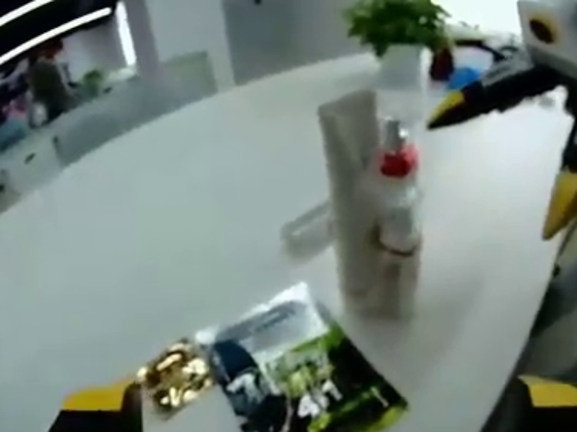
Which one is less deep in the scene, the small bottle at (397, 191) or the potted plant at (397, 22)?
Depth-wise, of the small bottle at (397, 191) and the potted plant at (397, 22), the nearer is the small bottle.

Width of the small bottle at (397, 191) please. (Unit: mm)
The physical width of the small bottle at (397, 191) comes out to 27 millimeters.

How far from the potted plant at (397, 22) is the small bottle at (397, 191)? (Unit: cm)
A string stretched from the small bottle at (397, 191) to the potted plant at (397, 22) would measure 84.4 centimeters.

